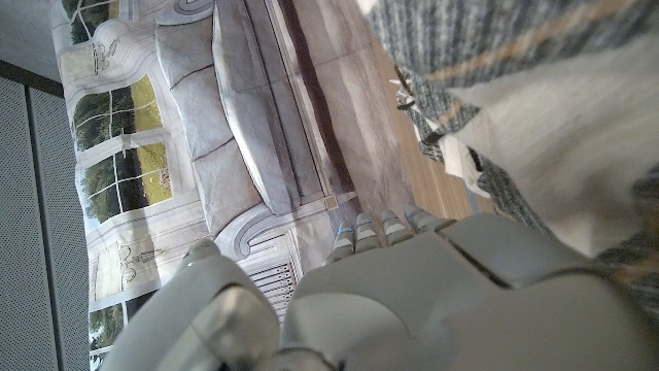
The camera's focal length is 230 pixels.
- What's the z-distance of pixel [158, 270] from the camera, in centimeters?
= 56.5
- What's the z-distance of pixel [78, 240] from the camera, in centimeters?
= 113.4
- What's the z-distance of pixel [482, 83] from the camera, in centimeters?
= 7.3
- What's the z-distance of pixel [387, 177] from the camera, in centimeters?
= 51.3
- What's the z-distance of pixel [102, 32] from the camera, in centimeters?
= 67.6
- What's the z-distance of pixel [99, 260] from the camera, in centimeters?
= 59.3
